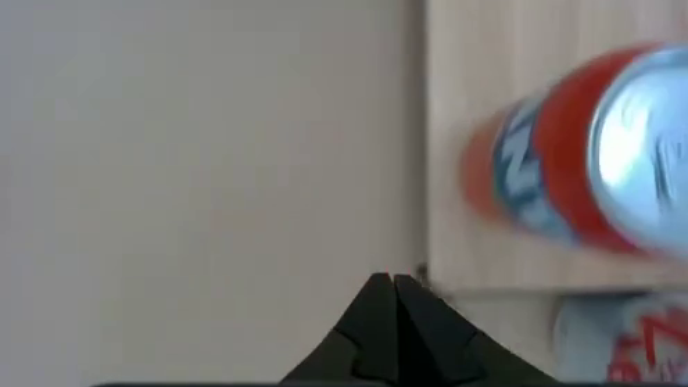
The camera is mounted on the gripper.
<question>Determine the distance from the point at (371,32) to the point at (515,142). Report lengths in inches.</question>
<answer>6 inches</answer>
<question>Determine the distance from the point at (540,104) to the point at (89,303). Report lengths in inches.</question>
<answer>12 inches</answer>
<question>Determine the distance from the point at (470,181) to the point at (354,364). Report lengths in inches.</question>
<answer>8 inches</answer>
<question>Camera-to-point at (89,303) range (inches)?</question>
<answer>Its depth is about 12 inches.</answer>
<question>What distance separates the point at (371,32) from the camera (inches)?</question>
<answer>12 inches or so.</answer>
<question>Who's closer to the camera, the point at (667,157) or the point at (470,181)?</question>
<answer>Going with the point at (667,157).</answer>
